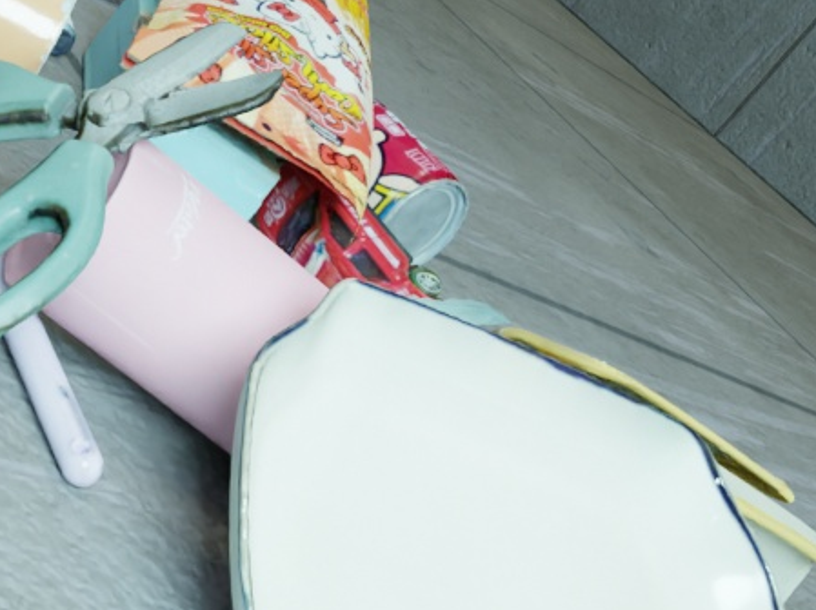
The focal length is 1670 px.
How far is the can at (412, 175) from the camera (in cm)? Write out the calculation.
Endpoints: (374, 110), (462, 225)
True size ≈ 7.9 cm
Size in pixels = √((462 - 374)² + (225 - 110)²) = 145 px
Distance = focal length × true size / size in pixels = 1670 × 7.9 / 145 = 91.0 cm
